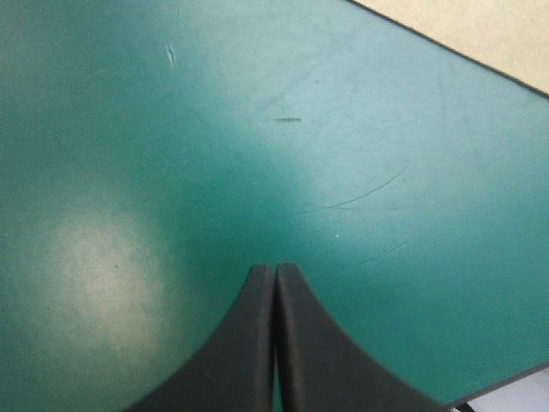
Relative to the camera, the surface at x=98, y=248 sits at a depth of 0.151 m.
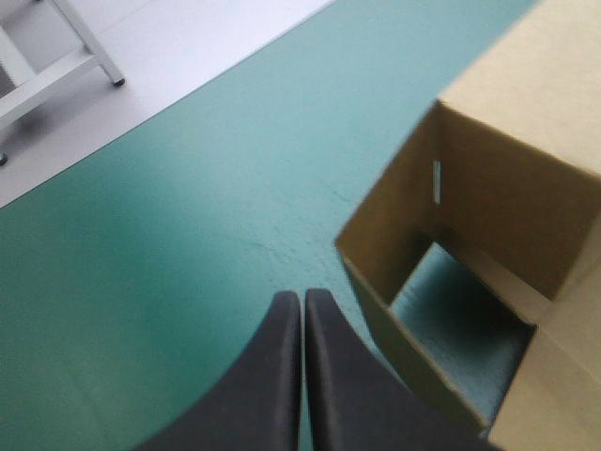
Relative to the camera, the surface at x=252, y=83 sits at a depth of 0.574 m.
